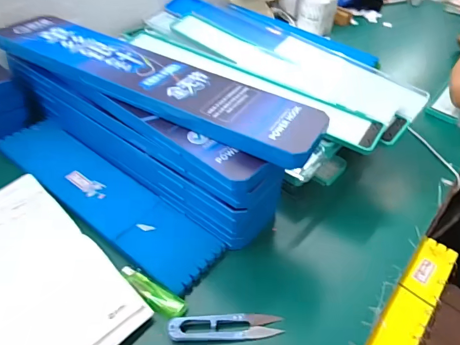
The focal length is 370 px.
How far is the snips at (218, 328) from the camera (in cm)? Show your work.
Opposite edges: (167, 335), (282, 330)
Actual size ~ 10.7 cm
Size in the image = sqrt((282 - 167)**2 + (335 - 330)**2) = 115 px
Depth = focal length * actual size / size in the image = 370 * 10.7 / 115 = 34.4 cm
